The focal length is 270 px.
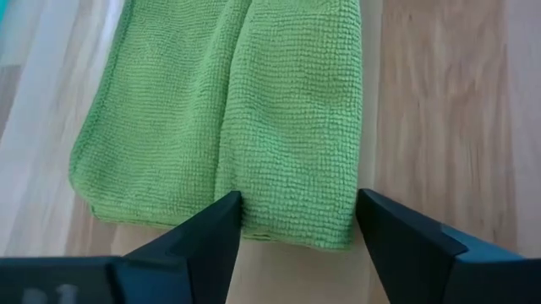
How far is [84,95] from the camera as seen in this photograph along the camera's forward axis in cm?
17.9

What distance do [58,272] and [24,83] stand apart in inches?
9.58

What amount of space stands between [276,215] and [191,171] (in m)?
0.044

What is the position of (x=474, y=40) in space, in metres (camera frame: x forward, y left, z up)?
(0.109, -0.081, 0.046)

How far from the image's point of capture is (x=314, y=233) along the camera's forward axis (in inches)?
3.70

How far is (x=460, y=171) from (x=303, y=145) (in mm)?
59

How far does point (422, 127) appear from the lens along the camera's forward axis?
108 millimetres

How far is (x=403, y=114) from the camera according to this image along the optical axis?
111 mm

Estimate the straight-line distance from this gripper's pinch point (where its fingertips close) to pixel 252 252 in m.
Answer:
0.031

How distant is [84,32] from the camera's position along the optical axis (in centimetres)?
19.4

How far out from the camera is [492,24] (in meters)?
0.108

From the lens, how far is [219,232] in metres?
0.076

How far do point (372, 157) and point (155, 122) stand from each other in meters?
0.108

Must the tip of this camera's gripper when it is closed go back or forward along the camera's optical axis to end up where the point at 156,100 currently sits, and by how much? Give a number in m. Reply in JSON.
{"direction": "forward", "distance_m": 0.036}

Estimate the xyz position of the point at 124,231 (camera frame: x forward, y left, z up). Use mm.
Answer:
(142, 77, -40)

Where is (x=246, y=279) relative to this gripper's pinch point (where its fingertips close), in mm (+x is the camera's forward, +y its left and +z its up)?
(7, 21, -34)

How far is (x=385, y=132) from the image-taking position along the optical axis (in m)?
0.112

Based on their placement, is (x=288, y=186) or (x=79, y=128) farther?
(x=79, y=128)

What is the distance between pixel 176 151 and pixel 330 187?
0.236ft

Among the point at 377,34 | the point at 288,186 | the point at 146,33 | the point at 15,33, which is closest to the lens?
the point at 288,186

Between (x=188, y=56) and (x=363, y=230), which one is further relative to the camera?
(x=188, y=56)

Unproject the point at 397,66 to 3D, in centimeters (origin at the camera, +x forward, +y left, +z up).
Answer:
(11.7, -5.4, 3.8)

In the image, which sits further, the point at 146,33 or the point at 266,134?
the point at 146,33

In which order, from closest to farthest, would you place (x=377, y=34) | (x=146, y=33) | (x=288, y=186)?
1. (x=288, y=186)
2. (x=377, y=34)
3. (x=146, y=33)

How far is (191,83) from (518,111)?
0.138 m

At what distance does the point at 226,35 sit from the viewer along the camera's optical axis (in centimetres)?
12.6

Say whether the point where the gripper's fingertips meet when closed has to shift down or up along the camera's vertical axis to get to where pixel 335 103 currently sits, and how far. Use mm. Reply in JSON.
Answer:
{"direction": "up", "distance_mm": 38}
